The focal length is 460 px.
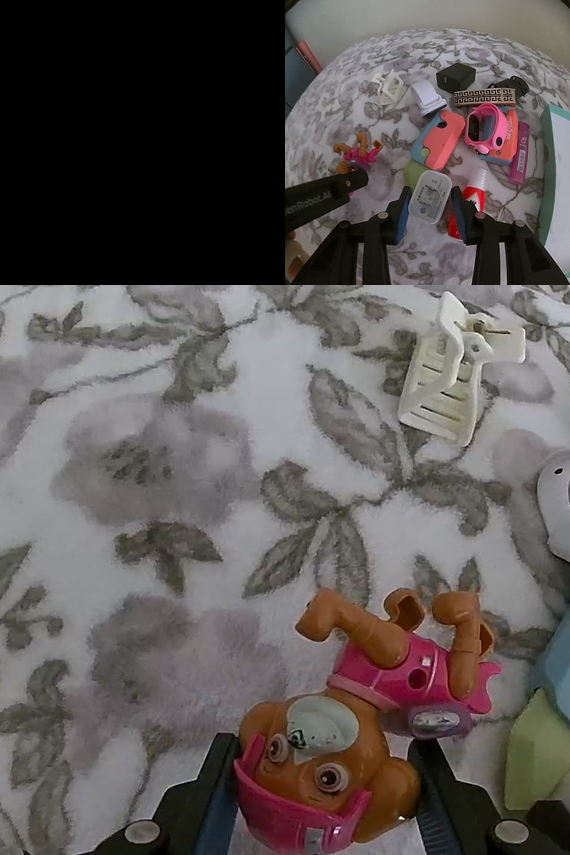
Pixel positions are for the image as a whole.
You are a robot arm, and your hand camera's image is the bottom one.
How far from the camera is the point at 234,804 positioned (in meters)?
0.096

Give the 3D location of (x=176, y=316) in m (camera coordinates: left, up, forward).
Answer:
(0.048, 0.112, 0.176)

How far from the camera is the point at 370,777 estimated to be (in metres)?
0.092

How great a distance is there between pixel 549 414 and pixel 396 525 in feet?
0.358

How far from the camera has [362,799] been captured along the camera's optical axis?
0.089m

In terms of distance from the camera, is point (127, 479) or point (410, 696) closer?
point (410, 696)

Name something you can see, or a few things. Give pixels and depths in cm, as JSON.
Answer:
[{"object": "toy dog", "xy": [323, 772], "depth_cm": 9.0}]

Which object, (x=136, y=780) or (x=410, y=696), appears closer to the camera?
(x=410, y=696)

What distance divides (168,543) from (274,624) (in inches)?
1.71

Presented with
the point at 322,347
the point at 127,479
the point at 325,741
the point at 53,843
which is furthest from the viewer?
the point at 322,347

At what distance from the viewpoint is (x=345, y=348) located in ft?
0.589

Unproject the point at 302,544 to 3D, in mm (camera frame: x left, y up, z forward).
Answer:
(-5, 9, 152)

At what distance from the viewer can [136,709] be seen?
5.17 inches

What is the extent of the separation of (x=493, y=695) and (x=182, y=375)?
0.546 feet

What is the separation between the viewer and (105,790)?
12.3 centimetres

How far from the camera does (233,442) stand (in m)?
0.160

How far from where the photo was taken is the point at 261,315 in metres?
0.180

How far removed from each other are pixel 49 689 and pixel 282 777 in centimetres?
8.5
